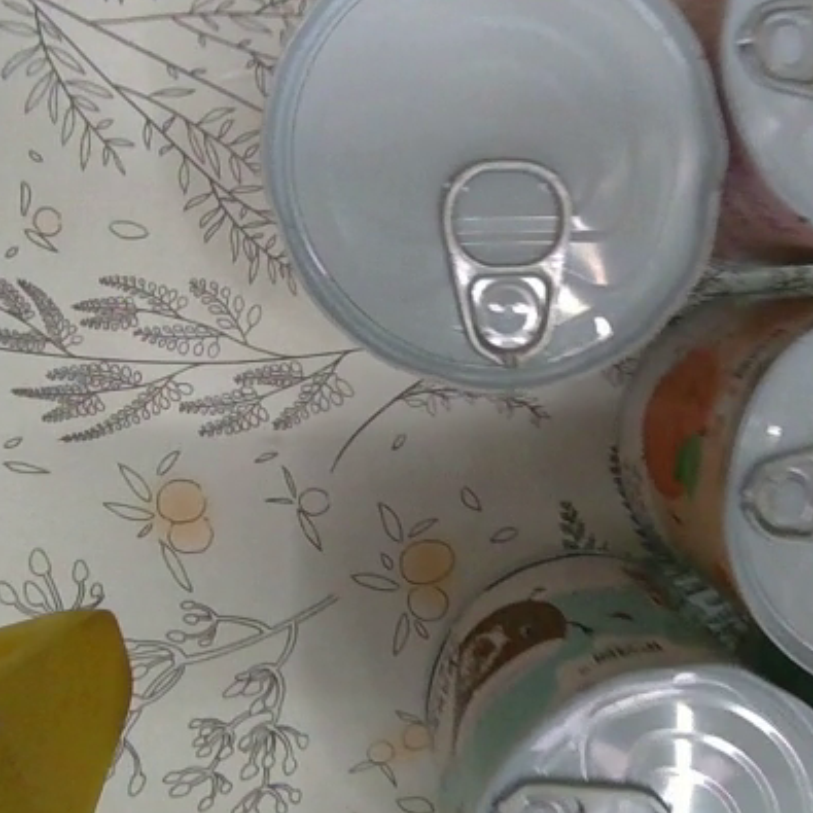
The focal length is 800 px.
to line up with the teal-labelled can at (663,750), should the gripper go left or right?
=> right
To narrow the gap to the teal-labelled can at (663,750), which vertical direction should the gripper move in the picture?
=> down
